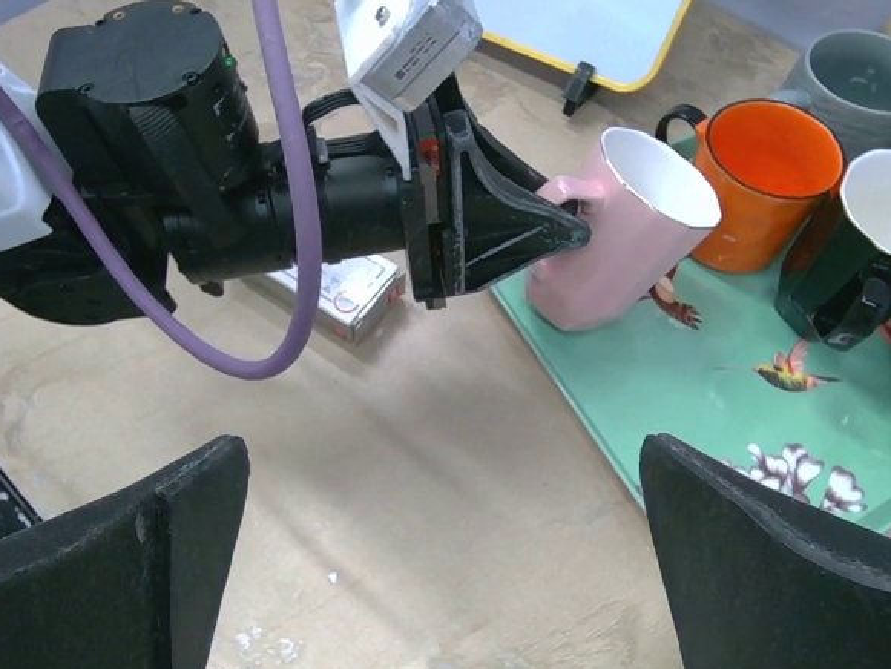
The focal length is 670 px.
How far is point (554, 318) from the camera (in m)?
0.428
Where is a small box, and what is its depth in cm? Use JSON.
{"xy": [364, 284], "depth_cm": 43.5}
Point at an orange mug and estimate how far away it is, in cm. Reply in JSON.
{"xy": [770, 157], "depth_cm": 45.8}
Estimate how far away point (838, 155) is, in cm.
42.1
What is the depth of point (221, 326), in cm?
46.0
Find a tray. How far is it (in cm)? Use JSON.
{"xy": [652, 376], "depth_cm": 44.5}
